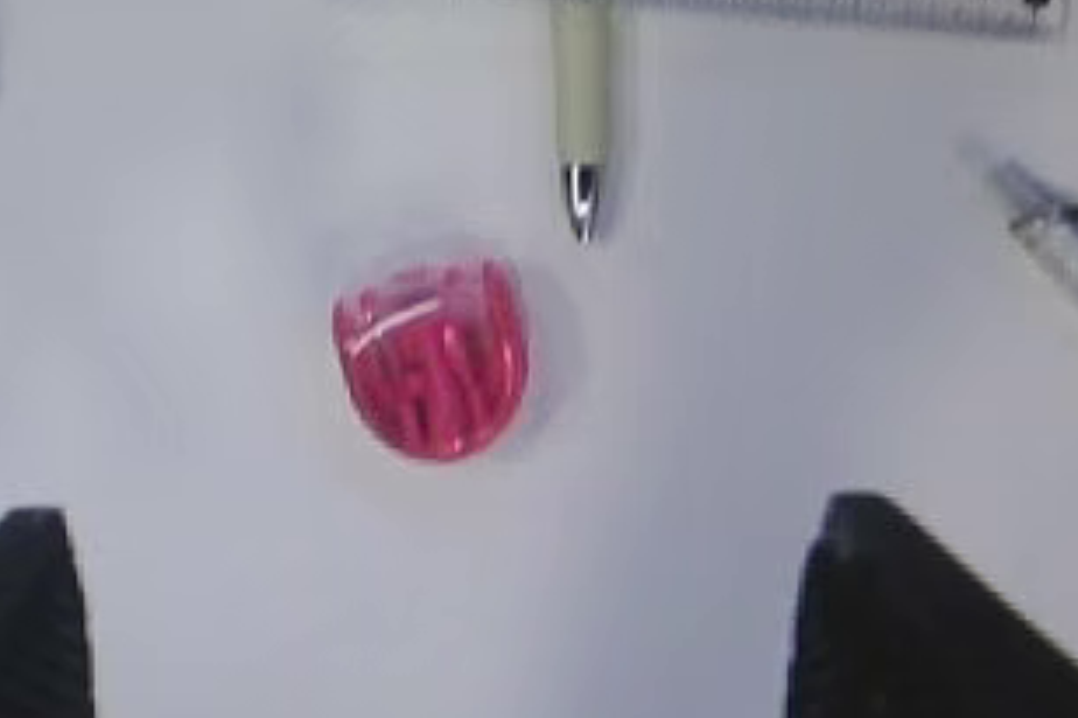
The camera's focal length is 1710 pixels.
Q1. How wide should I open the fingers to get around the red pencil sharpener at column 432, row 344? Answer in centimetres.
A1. ~4 centimetres

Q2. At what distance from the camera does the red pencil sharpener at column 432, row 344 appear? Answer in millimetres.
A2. ~347 millimetres

